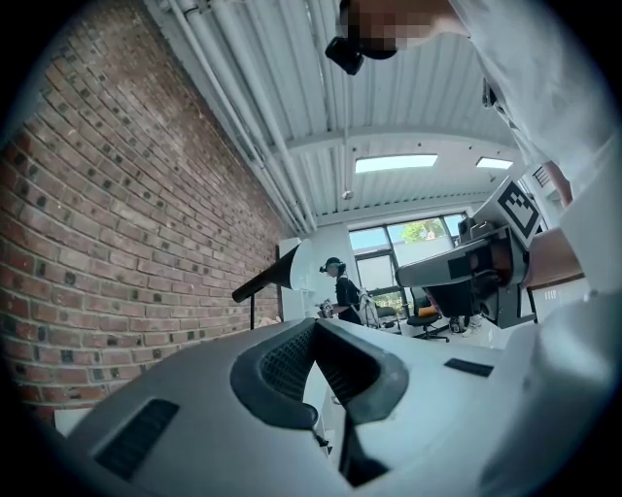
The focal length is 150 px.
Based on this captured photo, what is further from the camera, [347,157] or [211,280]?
[347,157]

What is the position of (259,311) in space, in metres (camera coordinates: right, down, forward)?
(-0.474, 0.591, 1.233)

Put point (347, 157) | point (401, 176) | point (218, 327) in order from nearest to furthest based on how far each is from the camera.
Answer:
point (218, 327) < point (347, 157) < point (401, 176)

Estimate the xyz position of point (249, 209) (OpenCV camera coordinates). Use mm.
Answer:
(-626, -373, 1378)

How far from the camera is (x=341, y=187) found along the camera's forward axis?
8.299 feet

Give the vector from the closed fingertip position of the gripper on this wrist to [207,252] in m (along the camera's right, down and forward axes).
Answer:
(-0.640, -0.014, 0.670)

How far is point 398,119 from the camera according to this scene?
51.79 inches

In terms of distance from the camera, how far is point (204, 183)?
0.80 m

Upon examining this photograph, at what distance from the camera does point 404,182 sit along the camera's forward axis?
247.9cm

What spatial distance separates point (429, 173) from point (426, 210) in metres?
1.11

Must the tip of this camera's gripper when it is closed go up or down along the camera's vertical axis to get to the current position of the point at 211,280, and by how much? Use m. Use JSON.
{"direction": "down", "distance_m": 0.151}

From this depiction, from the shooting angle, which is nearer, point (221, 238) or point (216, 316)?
point (216, 316)

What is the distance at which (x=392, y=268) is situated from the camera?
3034 mm

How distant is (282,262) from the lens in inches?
15.43

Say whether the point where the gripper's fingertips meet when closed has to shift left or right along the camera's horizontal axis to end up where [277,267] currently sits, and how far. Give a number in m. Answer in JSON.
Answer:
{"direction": "left", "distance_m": 0.104}

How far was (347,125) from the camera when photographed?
49.12 inches

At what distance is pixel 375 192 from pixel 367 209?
49.3 centimetres

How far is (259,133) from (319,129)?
777mm

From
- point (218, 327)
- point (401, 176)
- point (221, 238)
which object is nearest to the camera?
point (218, 327)

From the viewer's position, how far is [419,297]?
2346mm

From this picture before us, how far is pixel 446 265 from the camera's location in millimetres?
113

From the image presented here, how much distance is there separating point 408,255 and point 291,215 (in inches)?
108.24

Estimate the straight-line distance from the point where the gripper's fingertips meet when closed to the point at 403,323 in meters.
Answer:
2.97

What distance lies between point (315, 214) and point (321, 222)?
0.24 m

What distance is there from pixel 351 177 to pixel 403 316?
284.6cm

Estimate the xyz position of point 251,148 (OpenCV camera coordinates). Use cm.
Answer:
(-59.1, -95.9, 121.3)
